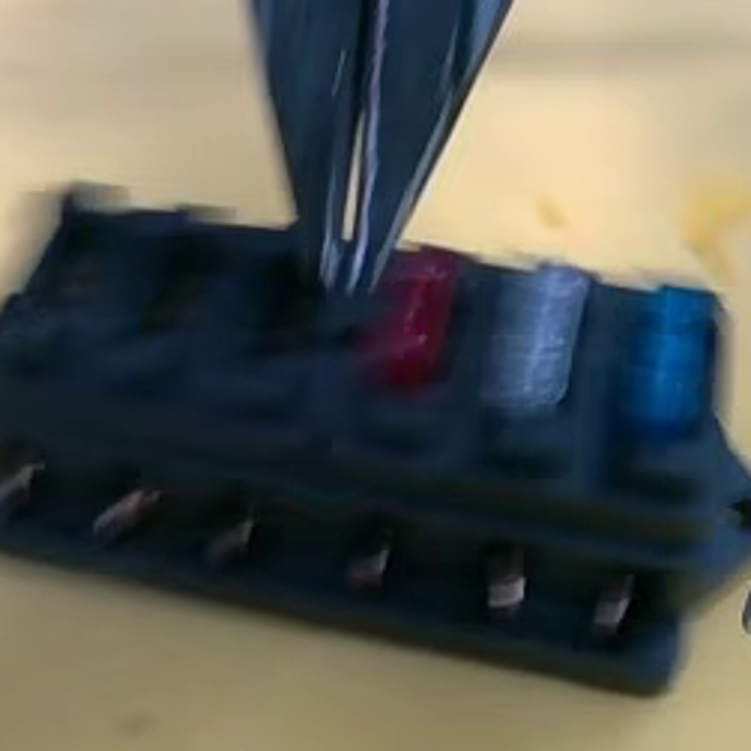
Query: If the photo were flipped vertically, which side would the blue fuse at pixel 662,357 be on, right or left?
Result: right
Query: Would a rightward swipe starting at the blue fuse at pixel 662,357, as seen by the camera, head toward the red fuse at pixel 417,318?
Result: no
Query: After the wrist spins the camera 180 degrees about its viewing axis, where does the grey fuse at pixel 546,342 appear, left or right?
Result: left
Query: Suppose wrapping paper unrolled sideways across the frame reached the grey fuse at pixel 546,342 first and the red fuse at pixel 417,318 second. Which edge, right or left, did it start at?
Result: right
